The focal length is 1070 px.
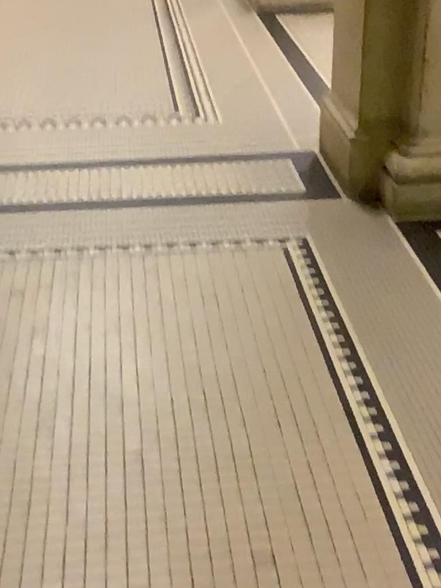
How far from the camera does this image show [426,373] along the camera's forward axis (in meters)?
3.02

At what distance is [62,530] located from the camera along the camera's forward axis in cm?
237

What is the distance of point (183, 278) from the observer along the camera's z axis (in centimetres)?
360

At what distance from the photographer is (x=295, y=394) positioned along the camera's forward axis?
115 inches

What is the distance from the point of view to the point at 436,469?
2.59 meters

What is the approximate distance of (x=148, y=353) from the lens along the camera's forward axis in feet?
10.2

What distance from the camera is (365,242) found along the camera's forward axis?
3895 mm

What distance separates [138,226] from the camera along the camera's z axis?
4.01 metres

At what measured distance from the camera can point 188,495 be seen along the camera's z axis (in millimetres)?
2494
